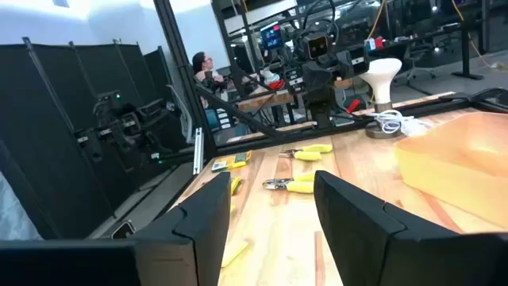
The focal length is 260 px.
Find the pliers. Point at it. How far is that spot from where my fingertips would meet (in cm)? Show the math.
Where the fingertips would meet: pixel (277, 184), depth ≈ 10.9 cm
Pliers: pixel (309, 153), depth ≈ 60.4 cm
Forward = object depth - fingertip depth = 60.4 - 10.9 = 49.5 cm
Right of the fingertips ≈ 12.3 cm
Down from the fingertips ≈ 1.2 cm
Total distance = √(forward² + right² + down²) = √(49.5² + 12.3² + 1.2²) = 51.0 cm
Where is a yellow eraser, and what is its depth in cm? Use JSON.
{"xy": [233, 250], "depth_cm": 38.7}
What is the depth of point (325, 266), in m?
0.314
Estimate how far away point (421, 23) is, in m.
3.760
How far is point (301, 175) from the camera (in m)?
0.521
